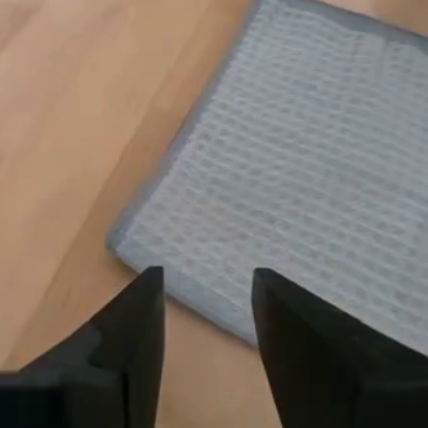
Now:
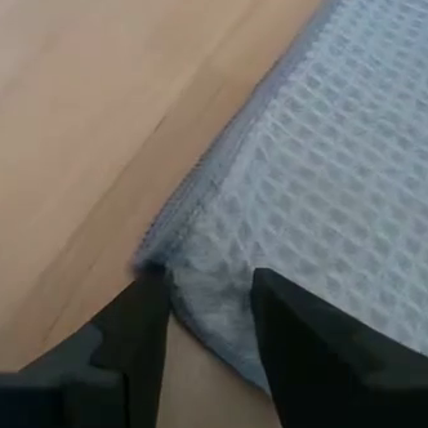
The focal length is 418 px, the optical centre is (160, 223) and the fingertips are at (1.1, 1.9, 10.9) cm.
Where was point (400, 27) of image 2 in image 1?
[282, 58]
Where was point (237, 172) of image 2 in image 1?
[164, 187]
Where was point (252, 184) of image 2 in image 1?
[177, 192]
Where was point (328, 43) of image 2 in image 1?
[228, 83]
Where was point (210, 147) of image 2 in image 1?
[149, 172]
